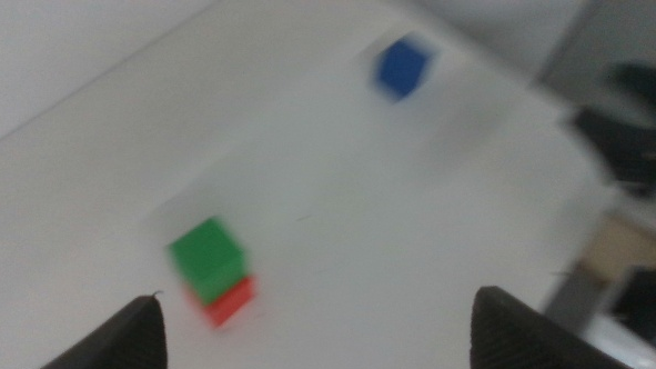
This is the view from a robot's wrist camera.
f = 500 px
Please tell me the depth of the green cube at (x=209, y=258) as seen from the camera. Measure in inches. Answer: Approximately 16.8 inches.
Sideways, where's the green cube at (x=209, y=258) compared to the fingertips? Measure in inches. Answer: For the green cube at (x=209, y=258): 3.2 inches to the left.
Tell me the sideways offset of the red cube at (x=232, y=300) relative to the end effector. Measure in inches. Answer: Estimate: 2.7 inches to the left.
